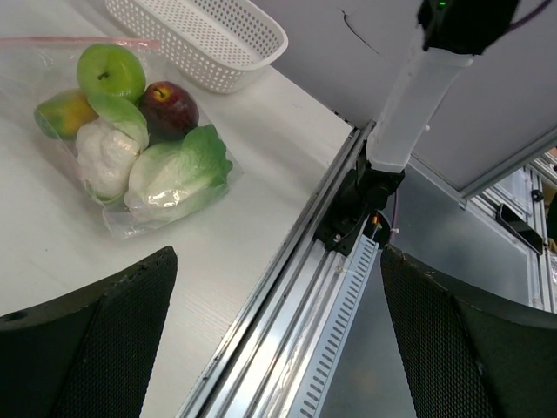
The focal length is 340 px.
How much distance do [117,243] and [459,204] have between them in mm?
757

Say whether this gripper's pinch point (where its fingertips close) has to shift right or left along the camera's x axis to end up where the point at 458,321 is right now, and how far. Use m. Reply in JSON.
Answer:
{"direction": "right", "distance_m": 0.047}

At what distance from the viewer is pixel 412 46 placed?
391mm

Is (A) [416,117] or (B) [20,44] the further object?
(B) [20,44]

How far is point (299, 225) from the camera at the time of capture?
0.577 metres

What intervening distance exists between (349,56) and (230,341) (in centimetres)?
65.3

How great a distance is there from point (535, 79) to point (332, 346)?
2.042ft

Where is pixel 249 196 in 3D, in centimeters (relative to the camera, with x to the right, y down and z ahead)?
(-5.3, -2.5, 56.3)

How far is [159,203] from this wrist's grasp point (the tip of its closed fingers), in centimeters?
28.7

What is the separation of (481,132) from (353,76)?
12.24 inches

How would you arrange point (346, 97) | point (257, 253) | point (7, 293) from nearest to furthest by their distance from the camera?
point (7, 293) < point (257, 253) < point (346, 97)

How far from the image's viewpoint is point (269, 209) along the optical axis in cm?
56.8

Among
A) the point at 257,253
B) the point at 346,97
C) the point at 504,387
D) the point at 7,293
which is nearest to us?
the point at 504,387

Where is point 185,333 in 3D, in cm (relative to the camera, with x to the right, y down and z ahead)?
(-11.7, 15.0, 41.4)

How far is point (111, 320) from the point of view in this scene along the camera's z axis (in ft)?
0.306

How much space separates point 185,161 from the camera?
0.412 metres

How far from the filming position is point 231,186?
55.7 cm

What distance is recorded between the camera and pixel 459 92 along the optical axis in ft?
2.325

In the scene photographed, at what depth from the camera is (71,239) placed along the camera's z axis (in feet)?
1.347

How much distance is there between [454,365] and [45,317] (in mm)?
99

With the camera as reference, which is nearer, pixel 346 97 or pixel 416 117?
pixel 416 117

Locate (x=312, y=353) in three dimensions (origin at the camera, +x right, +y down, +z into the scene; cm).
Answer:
(4.2, 19.7, 47.2)

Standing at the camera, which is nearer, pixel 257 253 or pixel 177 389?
pixel 177 389

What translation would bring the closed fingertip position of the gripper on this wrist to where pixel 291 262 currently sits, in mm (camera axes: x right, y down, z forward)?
(17, 62, 383)

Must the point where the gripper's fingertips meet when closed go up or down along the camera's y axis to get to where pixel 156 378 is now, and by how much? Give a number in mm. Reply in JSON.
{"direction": "down", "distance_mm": 169}

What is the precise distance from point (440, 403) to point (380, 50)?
2.521 ft

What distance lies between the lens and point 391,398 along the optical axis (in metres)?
0.489
